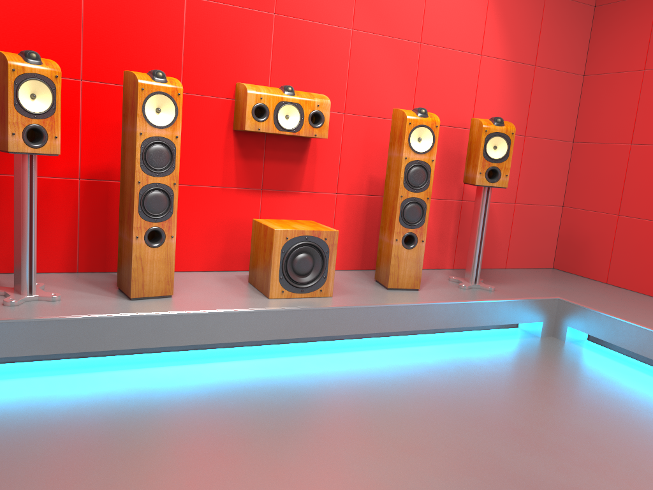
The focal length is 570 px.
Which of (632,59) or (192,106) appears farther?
(632,59)

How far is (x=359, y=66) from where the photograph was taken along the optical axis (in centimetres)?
350

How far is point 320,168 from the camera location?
351 cm

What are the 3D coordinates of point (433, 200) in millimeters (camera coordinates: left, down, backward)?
(-741, -312, -3922)

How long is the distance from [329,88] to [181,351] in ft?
5.83

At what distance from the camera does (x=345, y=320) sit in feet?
9.41

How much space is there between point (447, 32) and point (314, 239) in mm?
1813

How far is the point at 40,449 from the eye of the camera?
1.80 metres

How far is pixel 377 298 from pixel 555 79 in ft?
7.70

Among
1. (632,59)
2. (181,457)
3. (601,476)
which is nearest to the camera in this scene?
(181,457)

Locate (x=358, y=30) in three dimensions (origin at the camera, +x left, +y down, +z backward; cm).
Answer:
(-19, -131, -345)

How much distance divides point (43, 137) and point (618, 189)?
3.66 metres

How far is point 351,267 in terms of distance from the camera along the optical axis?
3.74m

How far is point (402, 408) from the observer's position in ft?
7.66

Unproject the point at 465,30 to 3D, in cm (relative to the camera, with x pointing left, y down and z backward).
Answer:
(-93, -143, -378)

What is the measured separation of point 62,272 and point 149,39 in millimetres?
1307

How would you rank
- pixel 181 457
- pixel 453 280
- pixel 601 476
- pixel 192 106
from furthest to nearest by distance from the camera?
pixel 453 280
pixel 192 106
pixel 601 476
pixel 181 457

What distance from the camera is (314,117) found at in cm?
342

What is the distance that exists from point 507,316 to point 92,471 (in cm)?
243

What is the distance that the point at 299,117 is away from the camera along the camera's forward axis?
3.15m

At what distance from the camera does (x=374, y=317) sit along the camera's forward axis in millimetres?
2937

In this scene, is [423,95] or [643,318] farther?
[423,95]

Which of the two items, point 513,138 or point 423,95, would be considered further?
point 423,95
